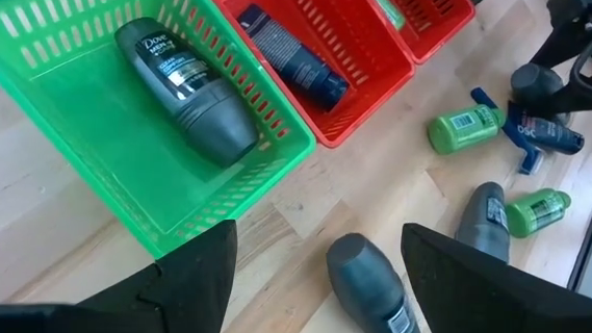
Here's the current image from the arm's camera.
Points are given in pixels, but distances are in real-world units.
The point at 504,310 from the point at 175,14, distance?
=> 22.5 cm
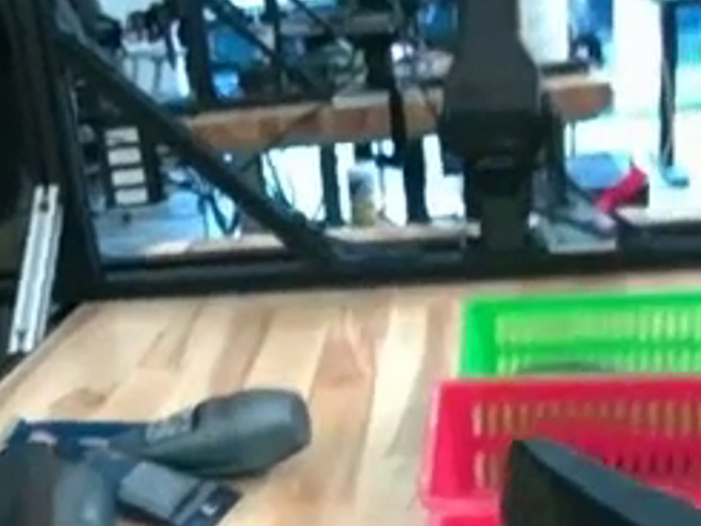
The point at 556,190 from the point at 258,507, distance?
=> 42.2 cm
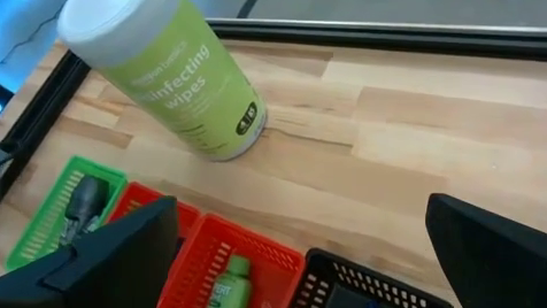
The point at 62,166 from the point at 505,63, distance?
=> 60.5 cm
